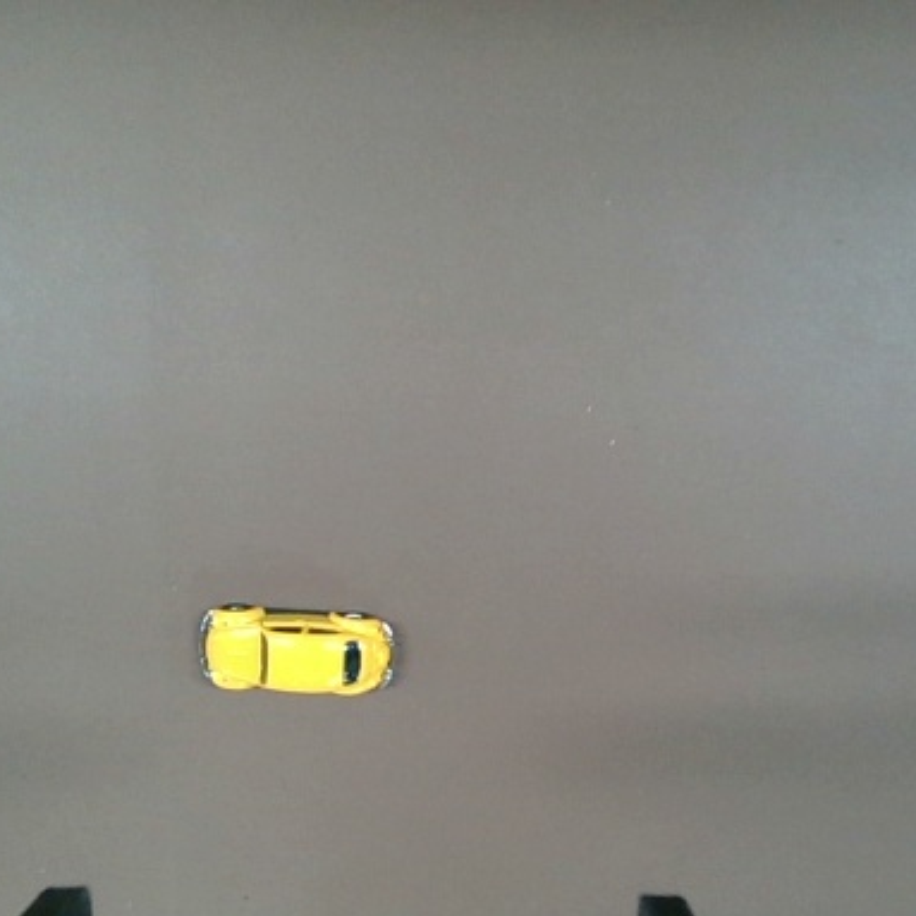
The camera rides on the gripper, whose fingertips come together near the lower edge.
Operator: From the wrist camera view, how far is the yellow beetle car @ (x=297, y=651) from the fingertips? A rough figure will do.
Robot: 14 inches
